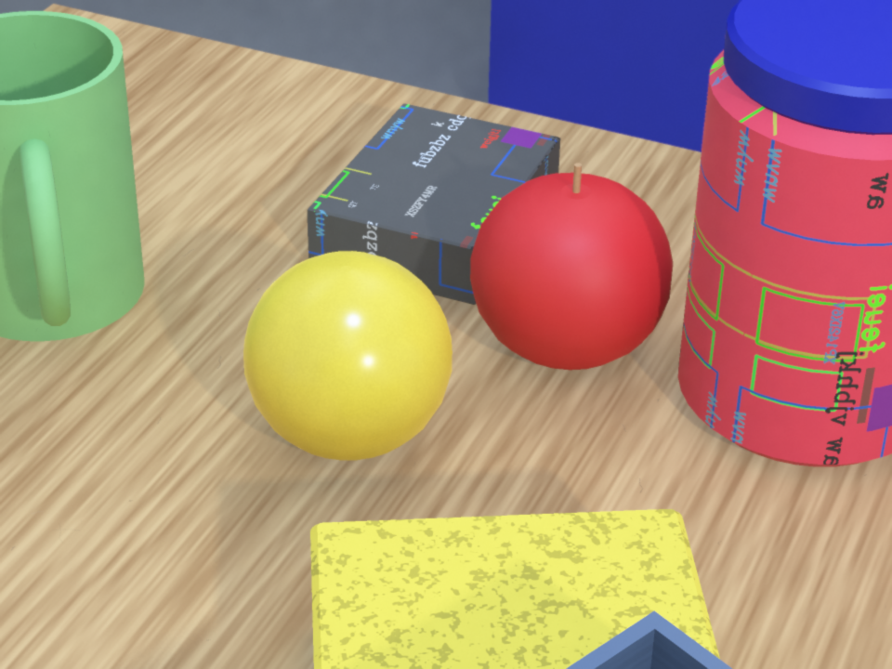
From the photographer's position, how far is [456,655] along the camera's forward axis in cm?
48.9

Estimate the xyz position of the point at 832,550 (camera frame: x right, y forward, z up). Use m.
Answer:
(0.119, 0.583, -0.067)

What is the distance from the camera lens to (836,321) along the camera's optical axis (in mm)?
575

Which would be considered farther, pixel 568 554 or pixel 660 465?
pixel 660 465

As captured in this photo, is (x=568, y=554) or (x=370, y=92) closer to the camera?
(x=568, y=554)

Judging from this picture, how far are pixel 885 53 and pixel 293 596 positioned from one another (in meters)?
0.236

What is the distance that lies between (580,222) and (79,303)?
7.04 inches

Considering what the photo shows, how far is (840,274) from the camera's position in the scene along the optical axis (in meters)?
0.565

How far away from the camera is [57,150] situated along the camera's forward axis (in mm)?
625

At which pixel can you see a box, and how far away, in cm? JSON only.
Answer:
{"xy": [427, 192], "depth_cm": 70.3}

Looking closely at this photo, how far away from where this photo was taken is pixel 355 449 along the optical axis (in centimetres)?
58.9

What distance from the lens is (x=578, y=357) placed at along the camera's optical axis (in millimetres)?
632

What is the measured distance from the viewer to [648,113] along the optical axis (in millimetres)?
2363

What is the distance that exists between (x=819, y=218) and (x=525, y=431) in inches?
5.08

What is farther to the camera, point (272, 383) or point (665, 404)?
point (665, 404)

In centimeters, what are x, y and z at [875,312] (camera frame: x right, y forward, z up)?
(13.0, 57.3, 0.7)

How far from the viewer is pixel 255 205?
2.431 ft

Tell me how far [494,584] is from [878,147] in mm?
167
